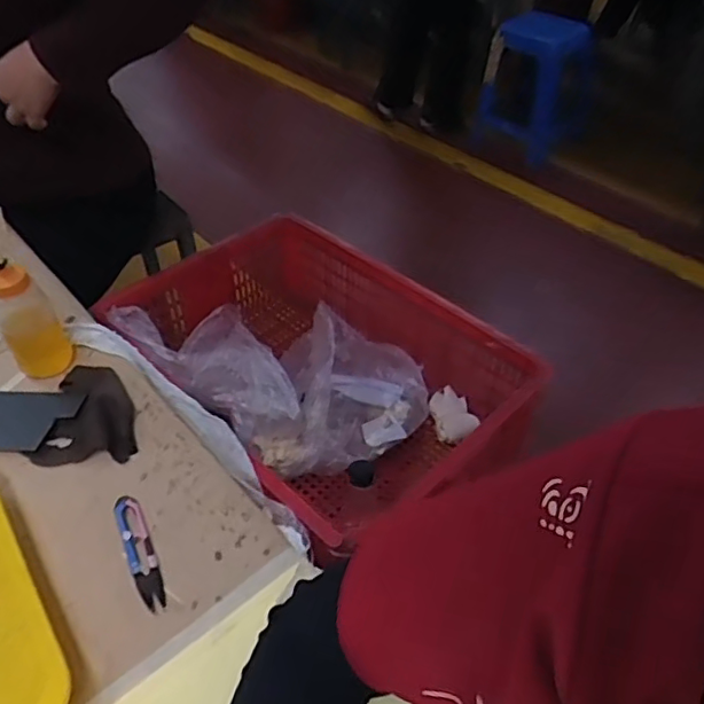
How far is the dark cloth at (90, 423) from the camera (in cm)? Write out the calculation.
Opposite edges: (25, 452), (136, 452)
Physical span: about 10.2 cm
Span in pixels = 136 - 25 = 111 px
Focal length: about 650 px
Distance from the camera = focal length * physical span / span in pixels = 650 * 10.2 / 111 = 59.7 cm
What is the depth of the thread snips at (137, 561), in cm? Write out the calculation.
Opposite edges: (120, 497), (156, 612)
Physical span: about 9.5 cm
Span in pixels = sqrt((156 - 120)^2 + (612 - 497)^2) = 121 px
Distance from the camera = focal length * physical span / span in pixels = 650 * 9.5 / 121 = 51.0 cm
